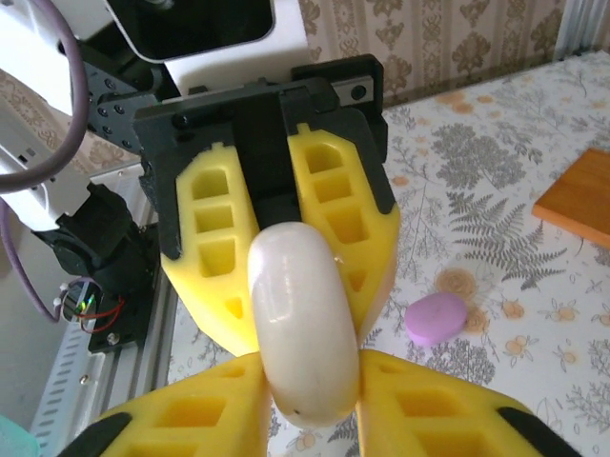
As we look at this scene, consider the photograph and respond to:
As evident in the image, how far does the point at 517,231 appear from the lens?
0.41 meters

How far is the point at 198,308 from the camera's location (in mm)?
98

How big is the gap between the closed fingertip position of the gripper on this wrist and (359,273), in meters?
0.03

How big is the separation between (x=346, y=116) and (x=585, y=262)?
374 millimetres

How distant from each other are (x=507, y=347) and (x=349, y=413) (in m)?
0.32

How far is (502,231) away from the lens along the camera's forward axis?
16.45 inches

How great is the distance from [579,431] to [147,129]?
0.36 metres

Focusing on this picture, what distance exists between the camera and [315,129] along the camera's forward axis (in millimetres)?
117

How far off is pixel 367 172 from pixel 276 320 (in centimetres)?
5.4

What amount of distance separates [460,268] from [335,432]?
21.1 centimetres

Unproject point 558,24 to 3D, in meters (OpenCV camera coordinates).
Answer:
(0.439, -0.358, 0.645)

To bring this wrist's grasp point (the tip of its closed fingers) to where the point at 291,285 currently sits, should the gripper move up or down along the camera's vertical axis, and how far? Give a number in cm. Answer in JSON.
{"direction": "up", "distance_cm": 2.4}

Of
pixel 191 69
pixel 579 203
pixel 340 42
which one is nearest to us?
pixel 191 69

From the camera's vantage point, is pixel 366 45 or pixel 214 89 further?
pixel 366 45

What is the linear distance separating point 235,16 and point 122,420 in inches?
4.56

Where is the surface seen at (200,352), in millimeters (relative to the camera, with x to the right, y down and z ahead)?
(-118, 137, 408)

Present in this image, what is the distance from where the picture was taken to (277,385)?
77mm

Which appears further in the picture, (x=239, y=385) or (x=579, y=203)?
(x=579, y=203)

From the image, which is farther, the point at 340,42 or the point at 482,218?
the point at 340,42

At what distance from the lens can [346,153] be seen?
0.11 m

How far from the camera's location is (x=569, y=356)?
0.32 m

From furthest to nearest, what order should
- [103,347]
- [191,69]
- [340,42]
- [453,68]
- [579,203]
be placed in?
[453,68]
[340,42]
[103,347]
[579,203]
[191,69]

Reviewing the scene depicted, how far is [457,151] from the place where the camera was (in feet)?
1.72

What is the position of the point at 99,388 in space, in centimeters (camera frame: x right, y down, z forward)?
(-23.0, 17.8, 40.6)

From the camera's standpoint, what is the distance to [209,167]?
112 mm

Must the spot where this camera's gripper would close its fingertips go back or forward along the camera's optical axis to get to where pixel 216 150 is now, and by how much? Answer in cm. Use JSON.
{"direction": "forward", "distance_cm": 2.1}

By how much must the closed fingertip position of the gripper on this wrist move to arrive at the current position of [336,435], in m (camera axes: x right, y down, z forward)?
(0.024, 0.145, 0.228)
